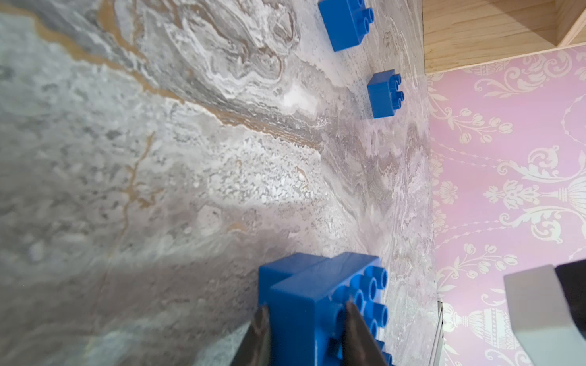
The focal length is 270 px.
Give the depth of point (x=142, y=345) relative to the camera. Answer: Approximately 81 mm.
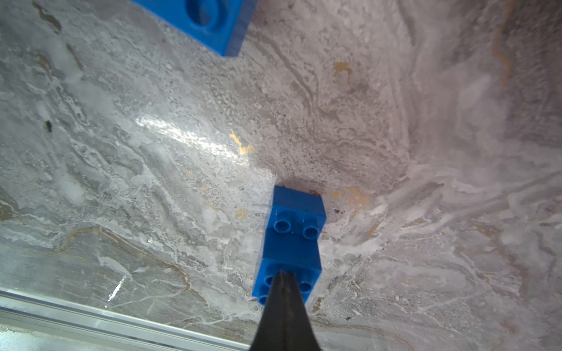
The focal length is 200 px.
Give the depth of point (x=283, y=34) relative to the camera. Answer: Approximately 88 mm.
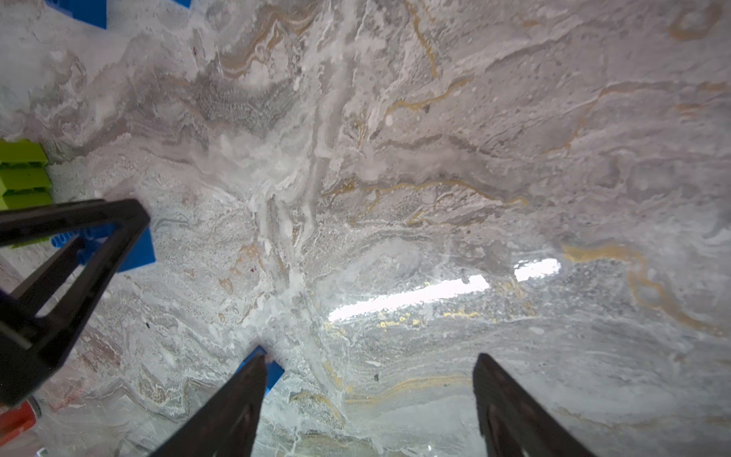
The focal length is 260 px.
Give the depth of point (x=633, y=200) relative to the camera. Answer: Approximately 118 mm.
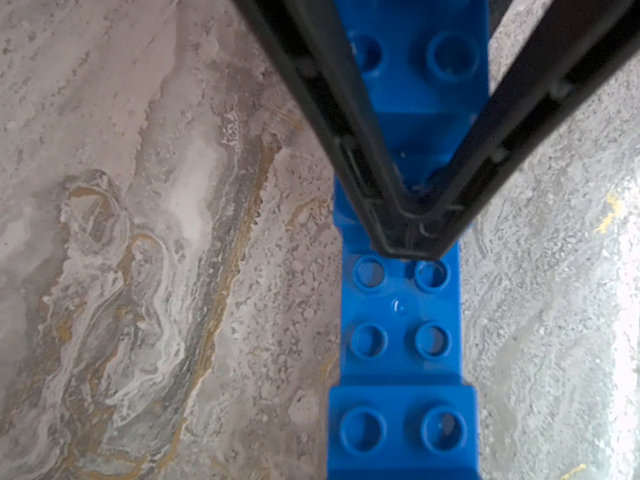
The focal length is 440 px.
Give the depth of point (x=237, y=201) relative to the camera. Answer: Approximately 166 mm.
